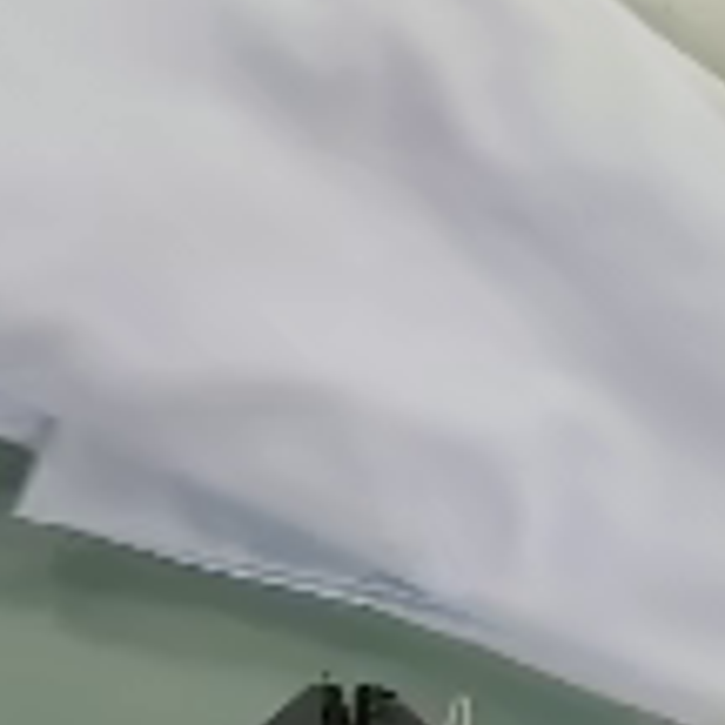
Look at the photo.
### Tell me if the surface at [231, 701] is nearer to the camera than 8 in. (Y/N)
N

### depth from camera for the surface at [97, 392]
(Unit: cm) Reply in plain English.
The distance between the lens and the surface at [97, 392] is 33.5 cm.

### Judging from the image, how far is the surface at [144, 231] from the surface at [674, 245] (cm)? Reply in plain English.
Taking depth into account, the surface at [144, 231] and the surface at [674, 245] are 13.3 cm apart.

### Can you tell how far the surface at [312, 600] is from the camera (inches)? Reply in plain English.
The surface at [312, 600] is at a depth of 14.9 in.

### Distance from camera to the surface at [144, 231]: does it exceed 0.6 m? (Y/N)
N

